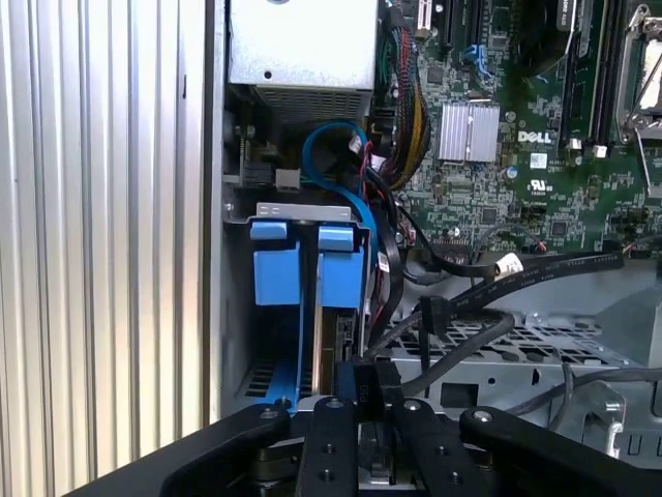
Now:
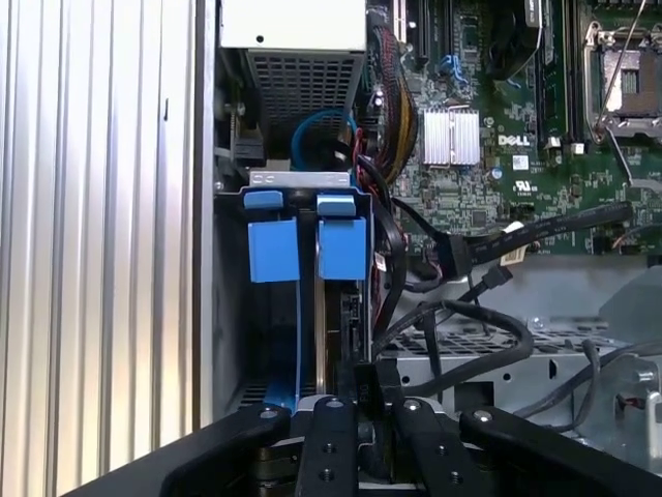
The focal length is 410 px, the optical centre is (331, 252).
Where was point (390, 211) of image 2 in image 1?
[395, 220]
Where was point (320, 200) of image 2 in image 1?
[321, 232]
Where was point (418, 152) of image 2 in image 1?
[433, 146]
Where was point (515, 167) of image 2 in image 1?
[532, 165]
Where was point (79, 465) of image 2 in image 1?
[113, 412]
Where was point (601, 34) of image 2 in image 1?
[648, 20]
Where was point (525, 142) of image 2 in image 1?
[547, 139]
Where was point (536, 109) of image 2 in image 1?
[562, 104]
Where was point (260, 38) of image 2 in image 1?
[268, 74]
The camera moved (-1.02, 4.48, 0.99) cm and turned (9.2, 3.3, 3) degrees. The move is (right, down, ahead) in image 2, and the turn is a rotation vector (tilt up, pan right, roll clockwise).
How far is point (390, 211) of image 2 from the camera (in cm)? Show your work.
In image 1: (395, 220)
Lens distortion: small
Corrected for the turn = (395, 220) rotated by (-9.2, -3.3, -3) degrees = (371, 283)
Shift in y = 283 - 211 = 72 px
Pixels from centre = 283 - 252 = 31 px
Depth = (focal length * move down - pixels from centre * move ahead) / shift = (410 * 4.48 - 31 * 0.99) / 72 = (1836.8 - 30.69) / 72 = 1806.11 / 72 = 25.1 cm
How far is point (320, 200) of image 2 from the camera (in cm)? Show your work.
In image 1: (321, 232)
Lens distortion: small
Corrected for the turn = (321, 232) rotated by (-9.2, -3.3, -3) degrees = (298, 299)
Shift in y = 299 - 200 = 99 px
Pixels from centre = 299 - 252 = 47 px
Depth = (focal length * move down - pixels from centre * move ahead) / shift = (410 * 4.48 - 47 * 0.99) / 99 = (1836.8 - 46.53) / 99 = 1790.27 / 99 = 18.1 cm
